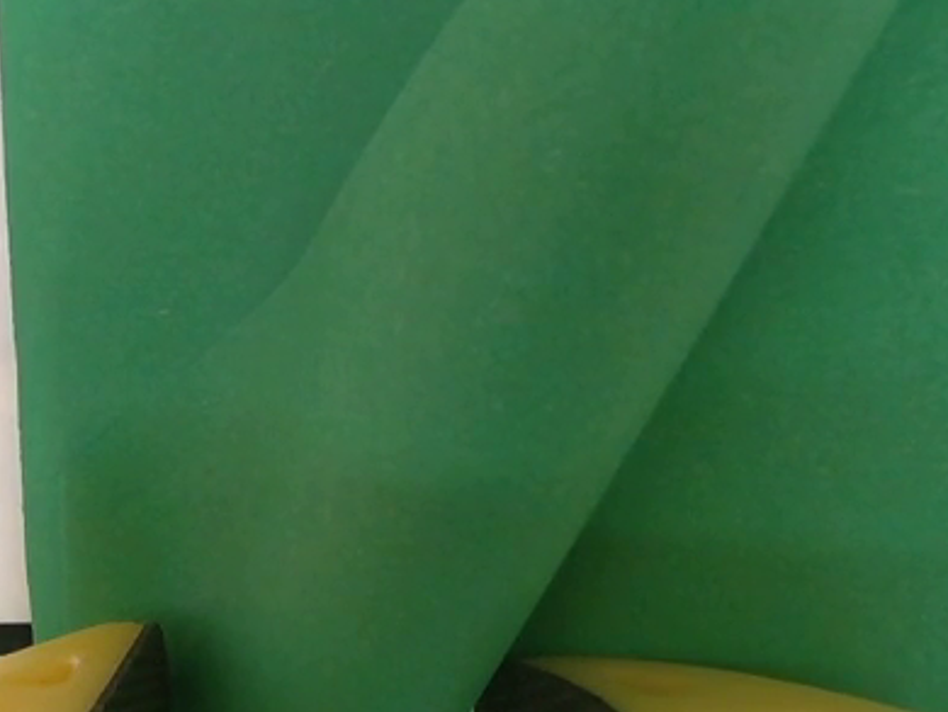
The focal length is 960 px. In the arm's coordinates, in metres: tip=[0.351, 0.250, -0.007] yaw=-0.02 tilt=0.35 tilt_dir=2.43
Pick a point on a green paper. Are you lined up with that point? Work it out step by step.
Green paper: pixel (431, 59)
Going straight down, the gripper lands at: (358, 668)
Error right in the picture: about 0.009 m
Error up in the picture: about 0.057 m
Picture right, in the arm's axes = (cos(yaw), sin(yaw)) = (cos(-0.02), sin(-0.02)) = (1.000, -0.020)
Picture up, in the arm's axes = (-sin(yaw), cos(yaw)) = (0.020, 1.000)
Move = error right * picture right + error up * picture up = 0.009 * (1.000, -0.020) + 0.057 * (0.020, 1.000) = (0.010, 0.057) m
Goal = tip + move = (0.351, 0.250) + (0.010, 0.057) = (0.361, 0.307) m
Distance to move = sqrt(0.010^2 + 0.057^2) = 0.058 m
Lined up (within 0.02 m)? 0.058 >= 0.02, so no
